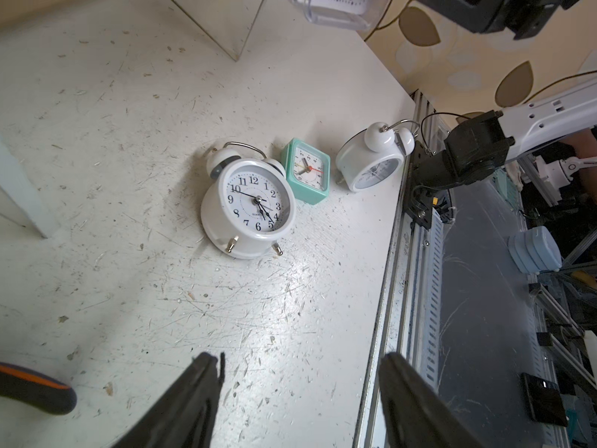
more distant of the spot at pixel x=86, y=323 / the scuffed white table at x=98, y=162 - the scuffed white table at x=98, y=162
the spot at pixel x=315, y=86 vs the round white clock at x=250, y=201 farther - the spot at pixel x=315, y=86
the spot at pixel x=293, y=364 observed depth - 0.248 m
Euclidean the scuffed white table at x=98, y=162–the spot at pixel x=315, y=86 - 0.326 m
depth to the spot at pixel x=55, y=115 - 0.205 m
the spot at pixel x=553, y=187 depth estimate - 1.070 m
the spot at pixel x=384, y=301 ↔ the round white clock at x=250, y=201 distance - 0.230 m
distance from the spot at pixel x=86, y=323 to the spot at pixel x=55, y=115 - 0.159 m
